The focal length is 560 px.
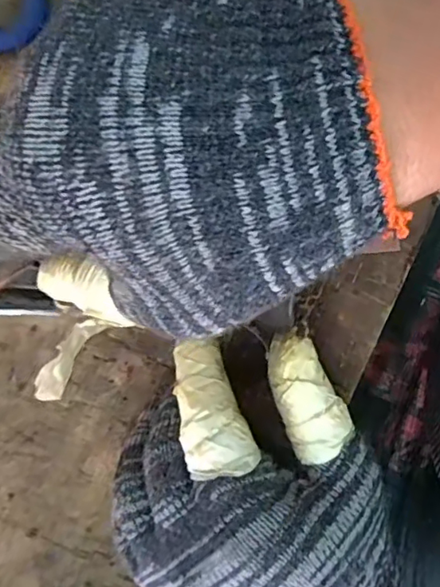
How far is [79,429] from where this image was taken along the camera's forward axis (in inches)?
11.86

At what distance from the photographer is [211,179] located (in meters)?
0.12

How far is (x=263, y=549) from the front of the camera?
20.7cm

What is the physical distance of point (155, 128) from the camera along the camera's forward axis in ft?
0.39

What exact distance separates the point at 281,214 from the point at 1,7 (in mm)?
302

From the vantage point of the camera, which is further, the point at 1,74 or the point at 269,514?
the point at 1,74

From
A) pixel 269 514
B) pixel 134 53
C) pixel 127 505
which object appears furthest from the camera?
pixel 127 505

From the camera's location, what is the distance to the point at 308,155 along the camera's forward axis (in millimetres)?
119

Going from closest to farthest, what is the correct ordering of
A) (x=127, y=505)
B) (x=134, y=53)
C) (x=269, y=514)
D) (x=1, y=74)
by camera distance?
(x=134, y=53) → (x=269, y=514) → (x=127, y=505) → (x=1, y=74)

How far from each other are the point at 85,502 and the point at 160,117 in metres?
0.23

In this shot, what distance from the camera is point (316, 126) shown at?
118mm

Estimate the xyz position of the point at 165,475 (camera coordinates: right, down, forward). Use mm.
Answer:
(-18, 68, 230)

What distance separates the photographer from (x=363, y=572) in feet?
0.73

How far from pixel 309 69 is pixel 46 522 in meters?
0.26

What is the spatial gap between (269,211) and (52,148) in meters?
0.05

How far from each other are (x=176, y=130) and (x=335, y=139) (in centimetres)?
3.4

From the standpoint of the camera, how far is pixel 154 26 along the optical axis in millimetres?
126

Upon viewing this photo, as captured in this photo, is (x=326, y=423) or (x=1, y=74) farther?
(x=1, y=74)

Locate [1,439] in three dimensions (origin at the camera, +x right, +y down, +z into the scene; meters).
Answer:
(-0.104, 0.069, 0.308)

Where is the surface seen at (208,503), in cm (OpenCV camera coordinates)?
(-0.2, 7.4, 21.6)

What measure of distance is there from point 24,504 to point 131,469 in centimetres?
8.2

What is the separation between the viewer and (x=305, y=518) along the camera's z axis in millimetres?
216
